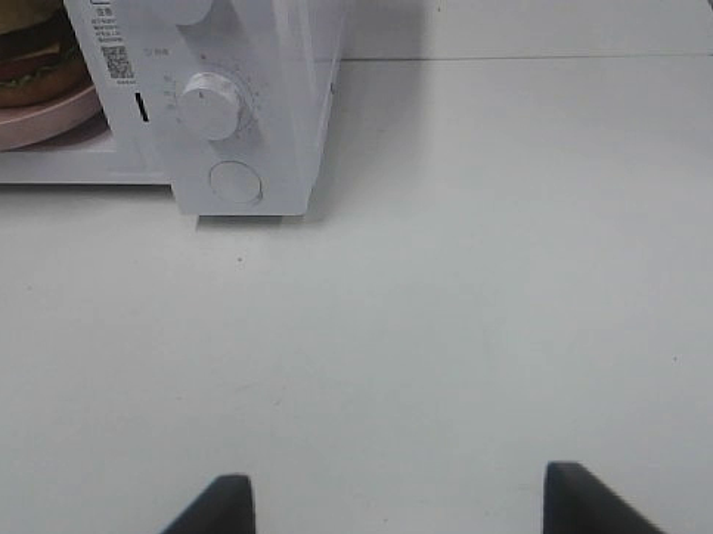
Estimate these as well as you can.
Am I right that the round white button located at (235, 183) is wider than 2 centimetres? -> Yes
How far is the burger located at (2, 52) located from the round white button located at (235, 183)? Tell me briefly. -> About 17.0 centimetres apart.
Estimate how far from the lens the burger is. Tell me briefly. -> Its depth is about 48.5 centimetres.
